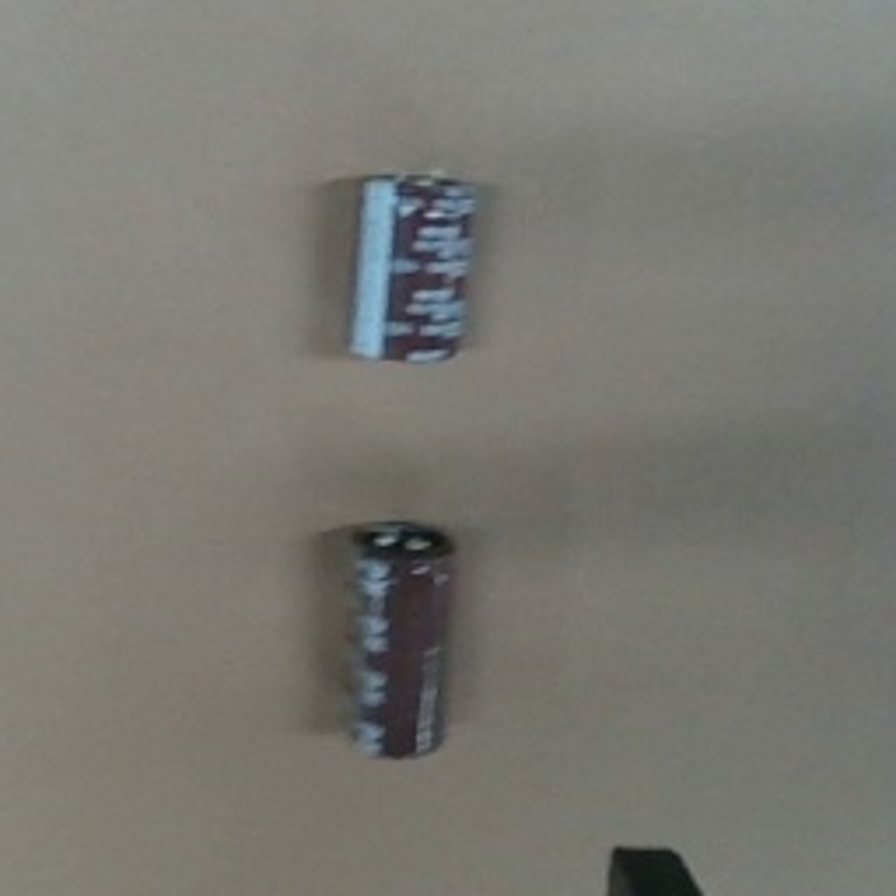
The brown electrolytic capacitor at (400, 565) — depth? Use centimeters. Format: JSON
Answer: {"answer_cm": 37.2}
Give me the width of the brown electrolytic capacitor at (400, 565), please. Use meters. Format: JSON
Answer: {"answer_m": 0.026}
